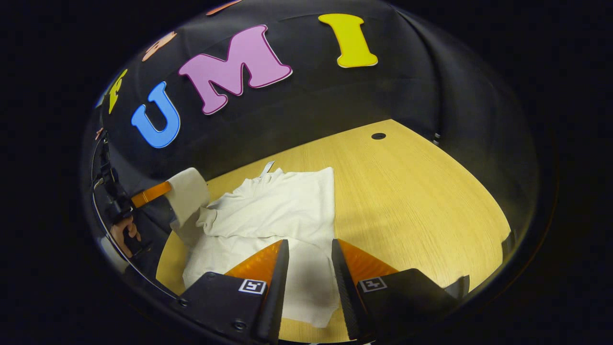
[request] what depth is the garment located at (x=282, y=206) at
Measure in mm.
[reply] Along the camera's viewing axis, the garment located at (x=282, y=206) is 381 millimetres out.
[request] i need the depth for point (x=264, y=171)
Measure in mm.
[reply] The camera sees point (x=264, y=171) at a depth of 611 millimetres.
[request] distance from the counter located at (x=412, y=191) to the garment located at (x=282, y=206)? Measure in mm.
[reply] A straight line from the counter located at (x=412, y=191) to the garment located at (x=282, y=206) would be 315 millimetres long.
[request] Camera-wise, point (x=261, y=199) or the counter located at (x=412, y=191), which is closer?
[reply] Of point (x=261, y=199) and the counter located at (x=412, y=191), the lower depth value goes to the counter located at (x=412, y=191).
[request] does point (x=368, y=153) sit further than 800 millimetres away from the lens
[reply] No.
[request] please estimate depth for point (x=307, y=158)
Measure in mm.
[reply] Point (x=307, y=158) lies at roughly 572 millimetres from the camera.
